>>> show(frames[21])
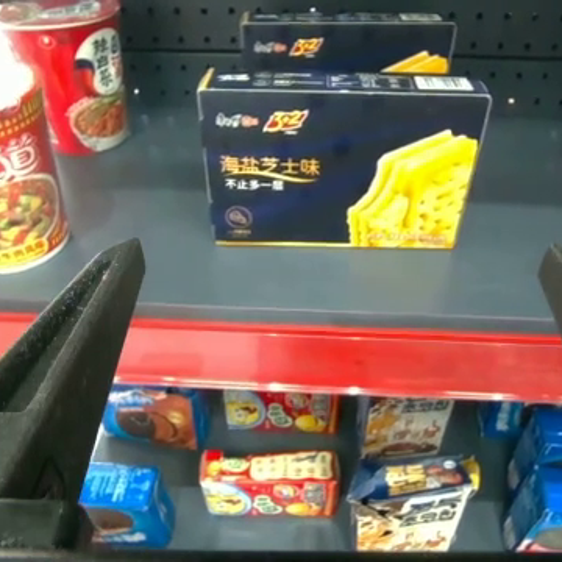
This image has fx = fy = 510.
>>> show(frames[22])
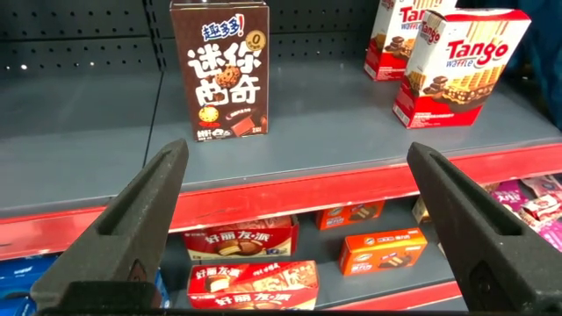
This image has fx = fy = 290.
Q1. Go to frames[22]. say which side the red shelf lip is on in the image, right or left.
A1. Left.

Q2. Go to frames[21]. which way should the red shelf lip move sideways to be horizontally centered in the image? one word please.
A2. Left.

